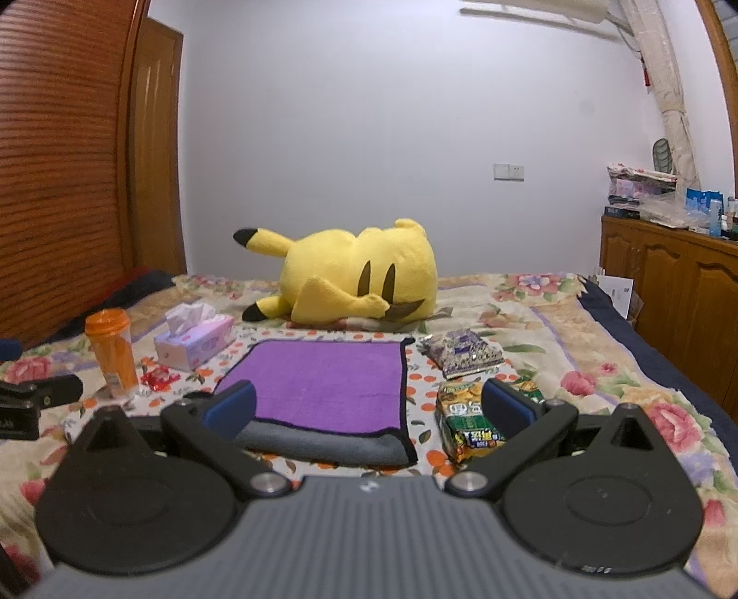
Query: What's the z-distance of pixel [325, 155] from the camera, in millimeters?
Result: approx. 1700 mm
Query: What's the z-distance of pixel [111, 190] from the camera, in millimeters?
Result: approx. 819 mm
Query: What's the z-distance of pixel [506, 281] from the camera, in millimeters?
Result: approx. 1027 mm
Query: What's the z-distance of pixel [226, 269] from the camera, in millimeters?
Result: approx. 1974 mm
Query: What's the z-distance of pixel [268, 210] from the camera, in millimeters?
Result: approx. 1829 mm
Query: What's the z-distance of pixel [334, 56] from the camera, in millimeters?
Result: approx. 1520 mm
